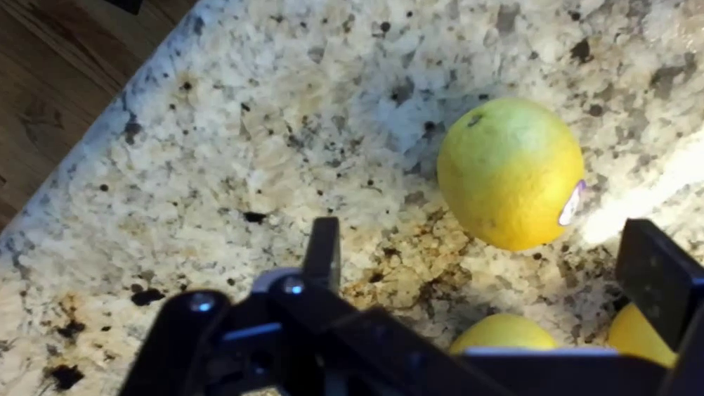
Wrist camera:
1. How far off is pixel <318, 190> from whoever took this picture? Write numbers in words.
twenty-five centimetres
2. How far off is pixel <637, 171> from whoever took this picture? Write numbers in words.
twenty-four centimetres
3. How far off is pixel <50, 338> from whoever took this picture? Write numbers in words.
twenty-nine centimetres
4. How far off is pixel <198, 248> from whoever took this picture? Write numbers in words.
twenty-six centimetres
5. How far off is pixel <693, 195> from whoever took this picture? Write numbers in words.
twenty-four centimetres
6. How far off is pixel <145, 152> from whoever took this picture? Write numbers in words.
twenty-four centimetres
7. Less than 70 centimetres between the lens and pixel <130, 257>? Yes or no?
yes
